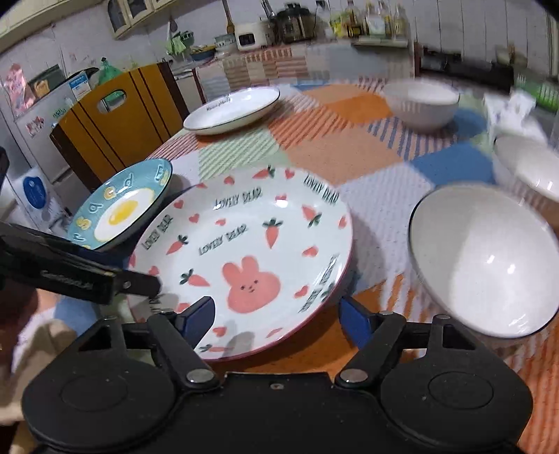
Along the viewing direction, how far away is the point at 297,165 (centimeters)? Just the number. 31.7
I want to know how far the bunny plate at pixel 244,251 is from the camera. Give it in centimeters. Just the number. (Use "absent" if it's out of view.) 22.9
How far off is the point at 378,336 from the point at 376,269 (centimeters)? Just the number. 12.6
